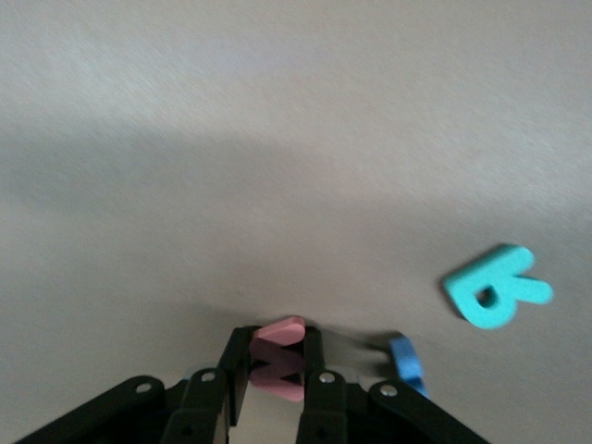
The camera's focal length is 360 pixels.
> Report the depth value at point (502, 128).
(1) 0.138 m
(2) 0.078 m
1
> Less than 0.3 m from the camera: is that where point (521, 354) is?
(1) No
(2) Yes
2
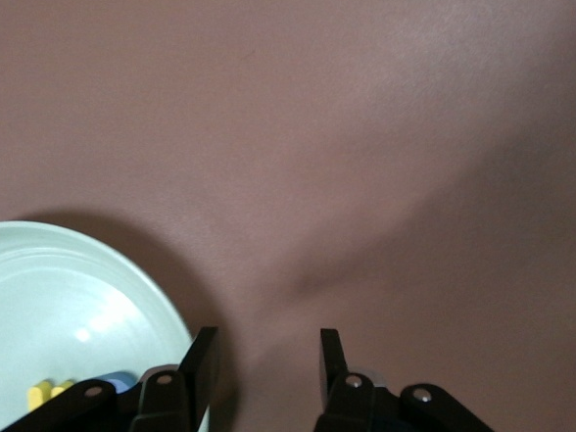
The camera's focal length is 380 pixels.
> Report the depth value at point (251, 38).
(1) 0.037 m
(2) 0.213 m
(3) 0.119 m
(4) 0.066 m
2
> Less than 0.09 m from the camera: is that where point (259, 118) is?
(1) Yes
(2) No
2
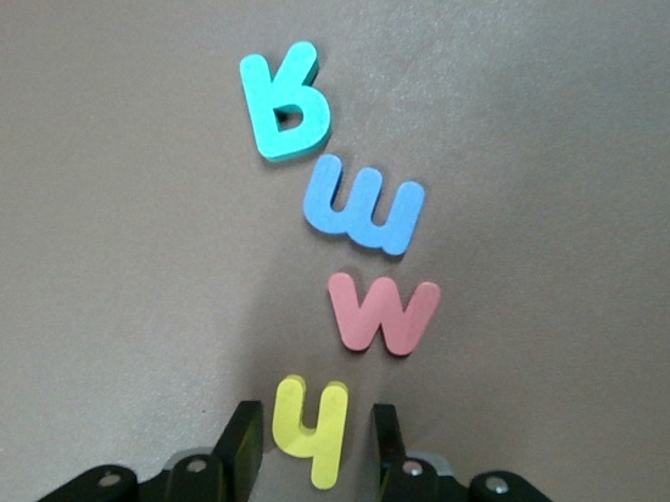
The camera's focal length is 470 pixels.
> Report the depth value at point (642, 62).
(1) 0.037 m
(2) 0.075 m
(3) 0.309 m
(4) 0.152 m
4
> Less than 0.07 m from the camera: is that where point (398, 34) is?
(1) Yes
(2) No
2
